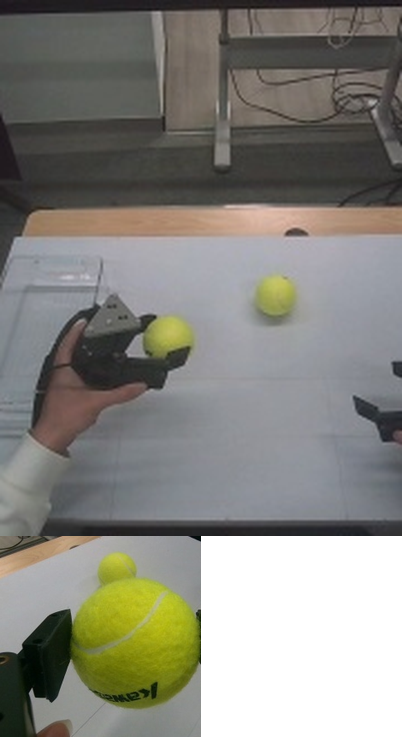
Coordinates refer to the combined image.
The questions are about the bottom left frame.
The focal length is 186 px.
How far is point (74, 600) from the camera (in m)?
0.314
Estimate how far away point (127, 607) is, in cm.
8.4
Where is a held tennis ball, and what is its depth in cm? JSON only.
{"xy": [134, 642], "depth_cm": 8.1}
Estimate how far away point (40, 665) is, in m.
0.077
